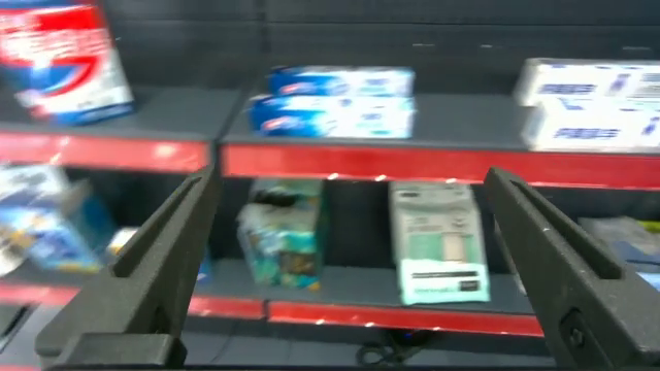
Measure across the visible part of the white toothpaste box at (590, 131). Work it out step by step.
Actual span ≈ 5.8 cm
Edges: (590, 151), (591, 100)
Span in the image = √((591 − 590)² + (151 − 100)²) = 51 px
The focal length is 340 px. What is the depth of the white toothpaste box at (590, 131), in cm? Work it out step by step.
Depth = focal length × actual span / span in the image = 340 × 5.8 / 51 = 38.7 cm
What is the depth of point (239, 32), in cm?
60.4
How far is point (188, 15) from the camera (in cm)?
59.6
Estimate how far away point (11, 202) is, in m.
0.61
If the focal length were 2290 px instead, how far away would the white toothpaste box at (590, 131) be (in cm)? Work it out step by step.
Depth = focal length × actual span / span in the image = 2290 × 5.8 / 51 = 260.4 cm
